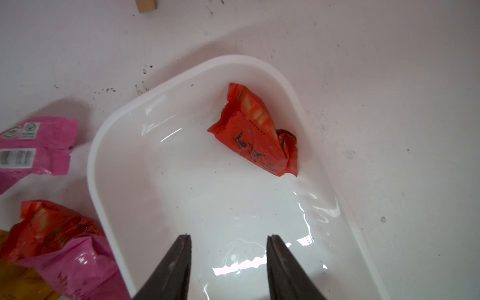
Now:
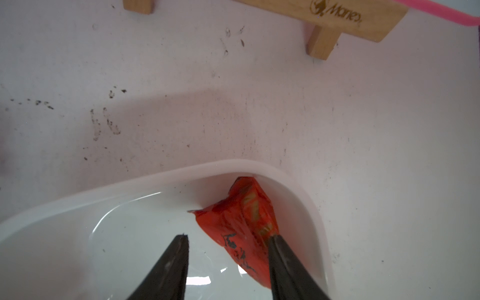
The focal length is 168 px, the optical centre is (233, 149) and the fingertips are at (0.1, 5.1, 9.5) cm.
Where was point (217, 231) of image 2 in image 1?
[231, 138]
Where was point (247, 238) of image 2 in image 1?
[250, 131]
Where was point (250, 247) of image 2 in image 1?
[255, 139]
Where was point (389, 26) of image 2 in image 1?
out of view
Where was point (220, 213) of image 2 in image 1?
[228, 121]
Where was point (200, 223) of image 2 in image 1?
[219, 138]
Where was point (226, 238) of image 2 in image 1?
[238, 140]
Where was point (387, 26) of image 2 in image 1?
out of view
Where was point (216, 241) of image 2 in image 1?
[233, 149]
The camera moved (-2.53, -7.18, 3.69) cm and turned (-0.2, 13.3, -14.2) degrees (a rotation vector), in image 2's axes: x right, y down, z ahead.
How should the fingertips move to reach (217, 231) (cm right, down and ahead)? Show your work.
In image 1: (231, 138)
Lens distortion: small
With the camera's turn undone = (231, 138) rotated by (0.2, -13.3, 14.2) degrees = (195, 132)
Shift in y = 132 - 231 = -99 px
Pixels from centre = 132 - 149 = -17 px
Depth = (focal length * move down - pixels from centre * move ahead) / shift = (168 * (-7.18) - (-17) * 3.69) / (-99) = (-1206.24 - (-62.73)) / (-99) = -1143.51 / (-99) = 11.6 cm
Right of the camera ~ -1.1 cm
Down from the camera ~ 5.3 cm
From the fingertips = (right, down, depth) - fingertips = (-1.1, 5.3, 11.6) - (0.1, 5.1, 9.5) = (-1.2, 0.2, 2.1) cm
Between the fingers? no
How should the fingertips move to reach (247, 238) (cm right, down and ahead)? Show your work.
In image 1: (250, 131)
Lens distortion: small
With the camera's turn undone = (250, 131) rotated by (0.2, -13.3, 14.2) degrees = (215, 130)
Shift in y = 130 - 238 = -108 px
Pixels from centre = 130 - 149 = -19 px
Depth = (focal length * move down - pixels from centre * move ahead) / shift = (168 * (-7.18) - (-19) * 3.69) / (-108) = (-1206.24 - (-70.11)) / (-108) = -1136.13 / (-108) = 10.5 cm
Right of the camera ~ 0.9 cm
Down from the camera ~ 5.2 cm
From the fingertips = (right, down, depth) - fingertips = (0.9, 5.2, 10.5) - (0.1, 5.1, 9.5) = (0.8, 0.1, 1.0) cm
Between the fingers? maybe
